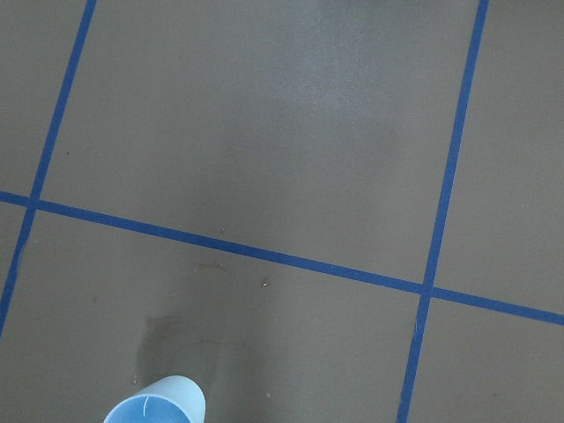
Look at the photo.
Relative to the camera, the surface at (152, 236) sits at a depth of 40.0 centimetres.
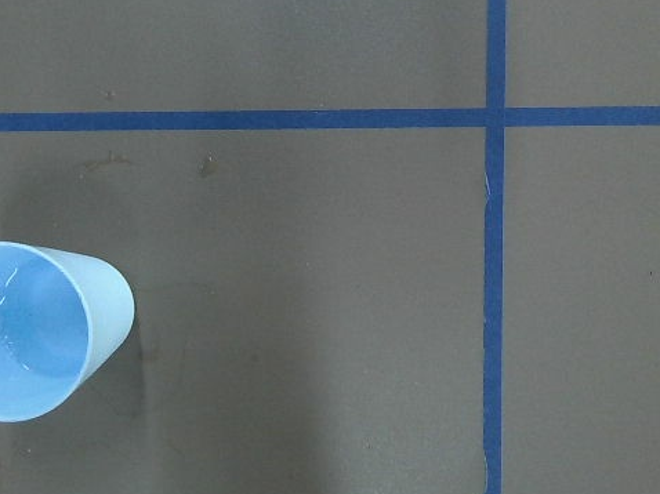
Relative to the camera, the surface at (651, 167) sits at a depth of 33.6 centimetres.
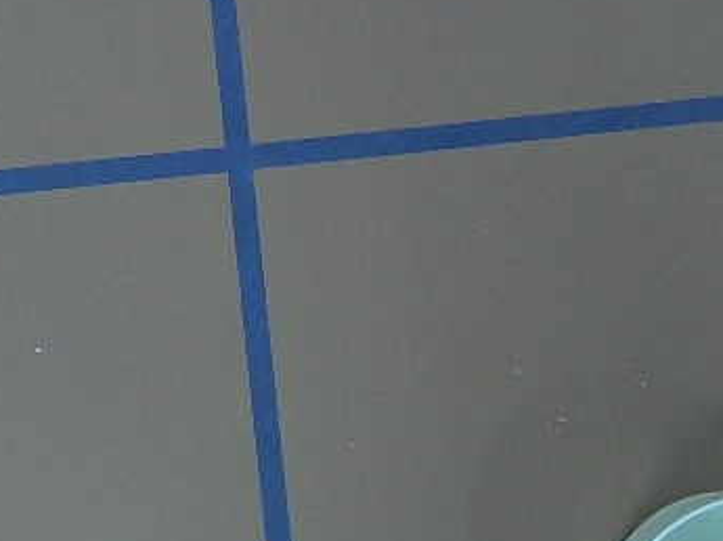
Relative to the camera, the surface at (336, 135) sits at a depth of 39.2 centimetres.
